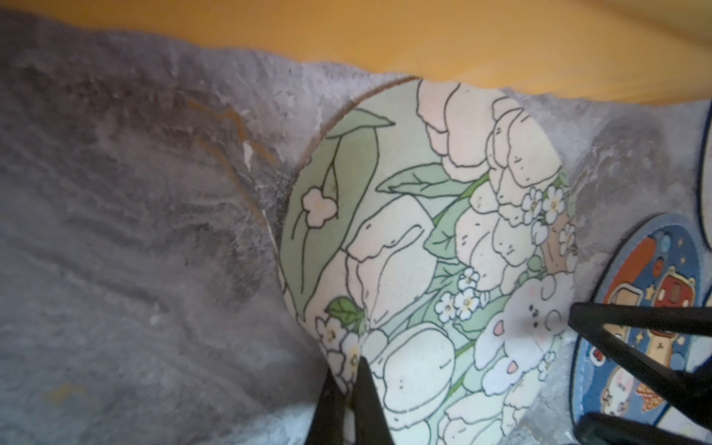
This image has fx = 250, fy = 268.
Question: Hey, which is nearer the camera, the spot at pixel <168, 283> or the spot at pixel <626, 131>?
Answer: the spot at pixel <168, 283>

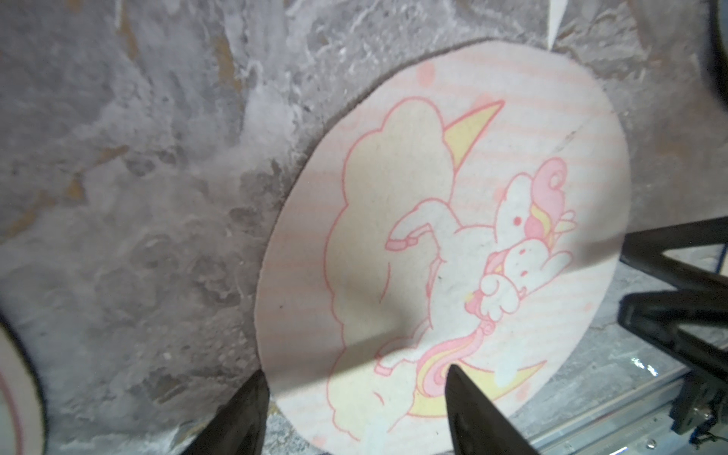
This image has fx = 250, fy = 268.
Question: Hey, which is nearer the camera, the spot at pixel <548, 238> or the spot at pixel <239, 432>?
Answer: the spot at pixel <239, 432>

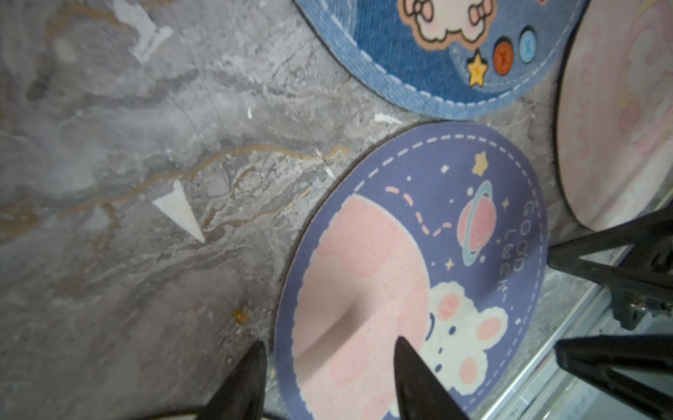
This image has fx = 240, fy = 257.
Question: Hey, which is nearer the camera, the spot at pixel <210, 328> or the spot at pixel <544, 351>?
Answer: the spot at pixel <210, 328>

